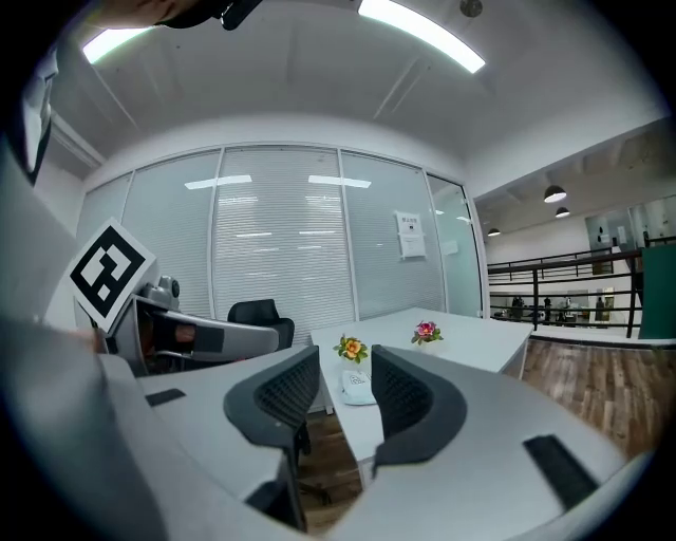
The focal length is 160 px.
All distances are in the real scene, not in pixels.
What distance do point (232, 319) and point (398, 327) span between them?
1095 mm

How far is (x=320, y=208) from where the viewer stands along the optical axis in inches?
50.08

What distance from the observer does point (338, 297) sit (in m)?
1.244

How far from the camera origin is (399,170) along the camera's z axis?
1.593m

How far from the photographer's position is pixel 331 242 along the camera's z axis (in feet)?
4.170

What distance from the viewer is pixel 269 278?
110.7cm

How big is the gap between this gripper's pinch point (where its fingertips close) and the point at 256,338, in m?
0.069

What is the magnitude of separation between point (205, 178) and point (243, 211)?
1.706 ft

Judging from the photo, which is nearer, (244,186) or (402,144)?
(244,186)

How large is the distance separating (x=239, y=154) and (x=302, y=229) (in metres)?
0.948

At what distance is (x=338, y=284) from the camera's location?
49.42 inches

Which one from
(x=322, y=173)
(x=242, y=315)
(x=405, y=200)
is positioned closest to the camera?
(x=242, y=315)

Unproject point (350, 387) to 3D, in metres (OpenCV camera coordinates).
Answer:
(0.025, 0.354, 0.417)

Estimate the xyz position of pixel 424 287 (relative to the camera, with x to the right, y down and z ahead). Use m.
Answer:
(0.836, 0.188, 1.517)

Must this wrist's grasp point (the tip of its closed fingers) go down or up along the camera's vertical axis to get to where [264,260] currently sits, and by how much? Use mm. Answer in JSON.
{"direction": "up", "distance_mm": 120}

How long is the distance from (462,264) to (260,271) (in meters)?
2.336

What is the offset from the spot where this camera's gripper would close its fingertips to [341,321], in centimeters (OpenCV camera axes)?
(0.5, 36.1, 112.3)

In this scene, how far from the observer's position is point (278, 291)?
1.115 metres

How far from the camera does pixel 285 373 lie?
72 mm

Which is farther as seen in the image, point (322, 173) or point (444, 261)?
point (444, 261)

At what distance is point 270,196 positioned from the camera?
1.160 metres

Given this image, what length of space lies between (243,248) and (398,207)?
4.796 ft

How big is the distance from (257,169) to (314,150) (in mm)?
566

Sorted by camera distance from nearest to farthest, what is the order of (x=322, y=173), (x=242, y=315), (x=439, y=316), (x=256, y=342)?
(x=256, y=342)
(x=242, y=315)
(x=439, y=316)
(x=322, y=173)

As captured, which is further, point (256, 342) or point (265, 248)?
point (265, 248)

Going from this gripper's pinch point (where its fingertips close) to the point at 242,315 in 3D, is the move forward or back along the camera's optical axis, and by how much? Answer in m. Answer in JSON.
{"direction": "forward", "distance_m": 0.822}

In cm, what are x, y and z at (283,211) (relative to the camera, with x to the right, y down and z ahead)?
(-46.1, -45.6, 118.0)
